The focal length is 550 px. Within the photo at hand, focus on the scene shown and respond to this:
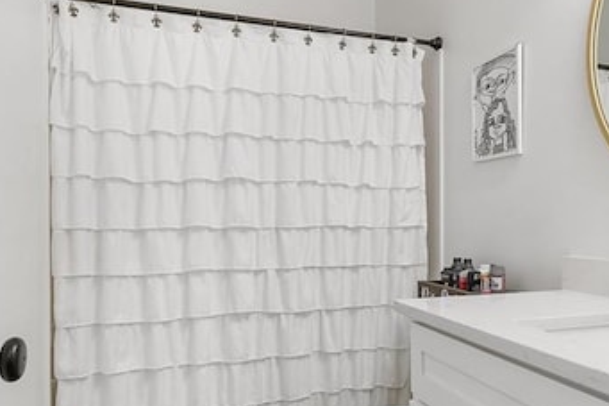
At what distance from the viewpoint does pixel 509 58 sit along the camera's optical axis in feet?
5.92

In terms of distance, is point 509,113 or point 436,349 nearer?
point 436,349

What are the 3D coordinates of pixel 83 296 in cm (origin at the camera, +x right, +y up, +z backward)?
(-74, -32, -194)

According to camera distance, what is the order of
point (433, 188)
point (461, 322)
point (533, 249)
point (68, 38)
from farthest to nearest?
point (433, 188) > point (68, 38) > point (533, 249) > point (461, 322)

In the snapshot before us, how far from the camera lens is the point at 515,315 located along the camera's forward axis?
1.12 metres

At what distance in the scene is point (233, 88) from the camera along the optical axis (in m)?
2.12

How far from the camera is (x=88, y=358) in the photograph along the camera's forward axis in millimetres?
1939

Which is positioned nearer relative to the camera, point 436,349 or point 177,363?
point 436,349

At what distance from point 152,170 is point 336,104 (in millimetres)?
751

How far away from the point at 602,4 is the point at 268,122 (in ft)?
3.95

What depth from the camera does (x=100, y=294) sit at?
1.96 m

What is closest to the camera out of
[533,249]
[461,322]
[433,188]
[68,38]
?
[461,322]

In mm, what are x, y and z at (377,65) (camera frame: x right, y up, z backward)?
(310, 563, -2290)

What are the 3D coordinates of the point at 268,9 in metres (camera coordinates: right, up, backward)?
(-0.17, 0.96, -2.87)

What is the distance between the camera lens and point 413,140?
7.48 feet

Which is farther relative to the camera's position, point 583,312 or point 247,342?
point 247,342

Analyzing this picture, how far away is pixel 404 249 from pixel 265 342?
0.68 m

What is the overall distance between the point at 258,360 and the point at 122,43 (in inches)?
49.0

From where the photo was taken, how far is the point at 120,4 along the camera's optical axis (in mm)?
2040

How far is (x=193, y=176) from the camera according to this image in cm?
205

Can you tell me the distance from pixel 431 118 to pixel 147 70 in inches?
45.7

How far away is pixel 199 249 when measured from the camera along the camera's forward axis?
2.05 meters

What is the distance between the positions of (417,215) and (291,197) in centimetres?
53
